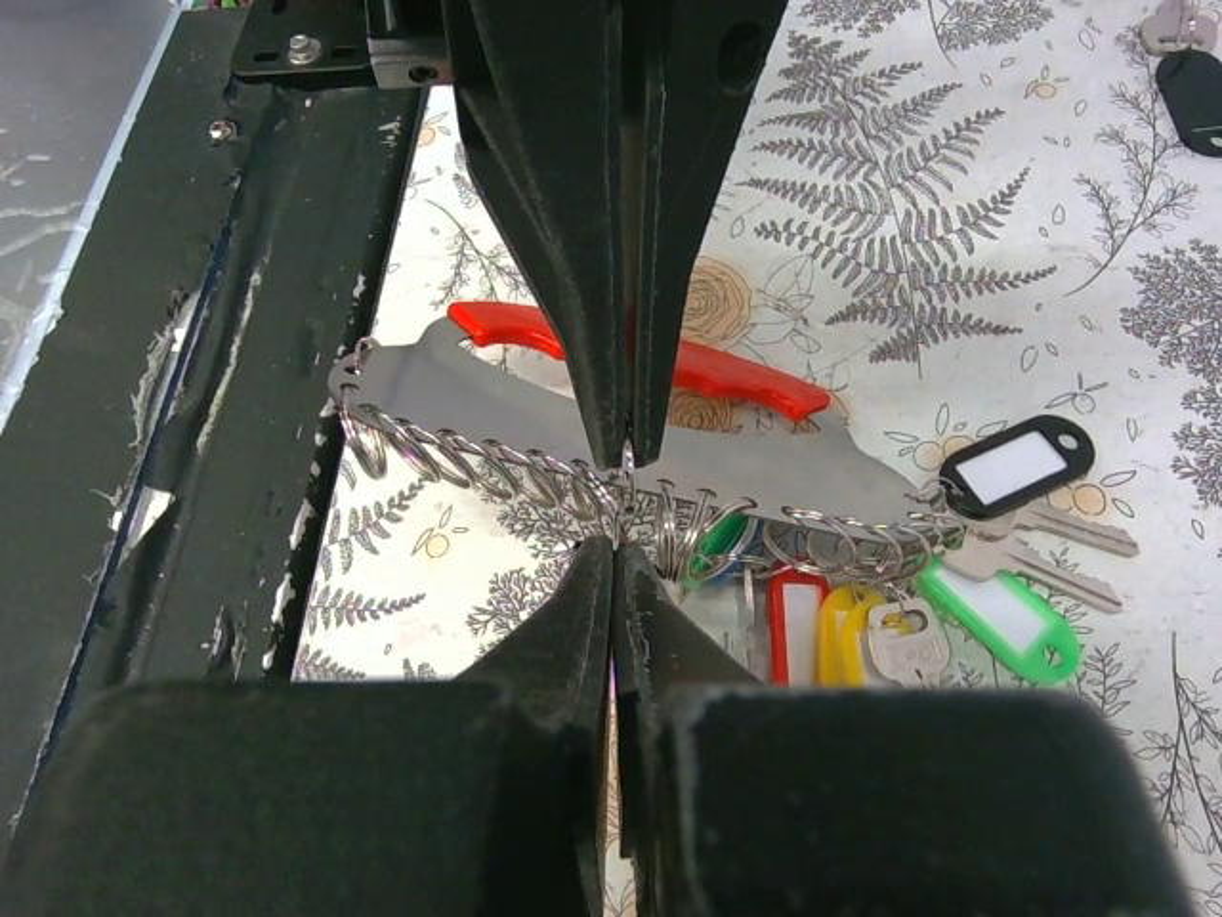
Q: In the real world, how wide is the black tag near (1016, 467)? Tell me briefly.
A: The true width of the black tag near (1016, 467) is 0.9 inches.
